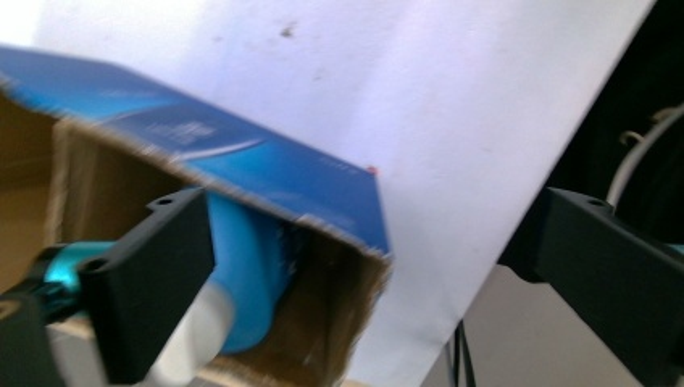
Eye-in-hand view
distance camera pixel (105, 144)
[centimeters] Leave out the unit.
Answer: 17.2
Looking at this photo, would you say pixel (333, 371) is nearer to the camera than pixel (513, 170)?
Answer: yes
Judging from the image, how far is pixel (513, 170) from pixel (565, 55) in centimeters? Leave out the unit.
Answer: 10.0
